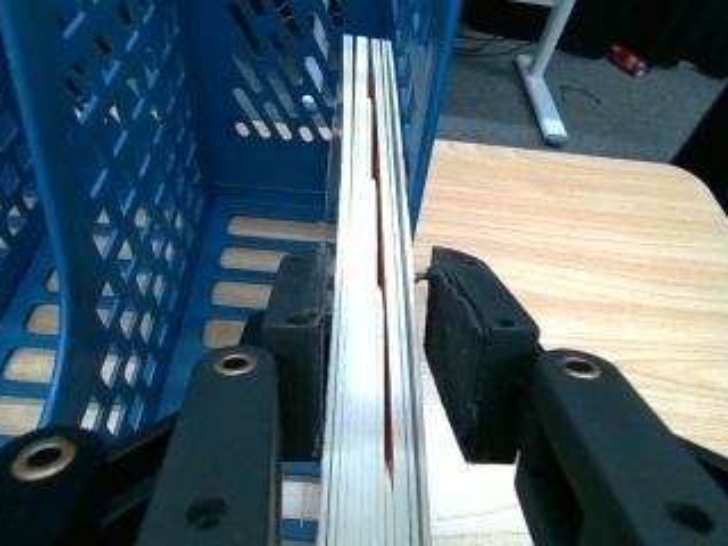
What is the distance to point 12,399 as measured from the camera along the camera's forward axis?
200 mm

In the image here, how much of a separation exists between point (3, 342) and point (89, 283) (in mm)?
124

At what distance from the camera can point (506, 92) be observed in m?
1.522

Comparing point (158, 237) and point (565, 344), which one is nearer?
point (158, 237)

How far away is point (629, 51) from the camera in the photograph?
5.514ft

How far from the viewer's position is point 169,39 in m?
0.179

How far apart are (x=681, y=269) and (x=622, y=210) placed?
5.2 centimetres

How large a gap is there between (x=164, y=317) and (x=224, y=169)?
0.096 metres

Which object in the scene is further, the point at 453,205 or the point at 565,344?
the point at 453,205

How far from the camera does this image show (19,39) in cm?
9.0

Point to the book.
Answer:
[371, 376]

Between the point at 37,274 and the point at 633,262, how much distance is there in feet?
1.072

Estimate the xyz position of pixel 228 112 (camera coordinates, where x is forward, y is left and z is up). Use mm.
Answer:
(236, 66, 78)

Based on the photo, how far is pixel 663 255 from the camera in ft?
1.003

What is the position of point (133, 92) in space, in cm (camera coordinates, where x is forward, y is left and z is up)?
(15.0, 7.2, 5.6)

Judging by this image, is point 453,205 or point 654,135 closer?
point 453,205

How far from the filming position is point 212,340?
0.229 metres

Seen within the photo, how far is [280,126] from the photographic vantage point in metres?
0.246
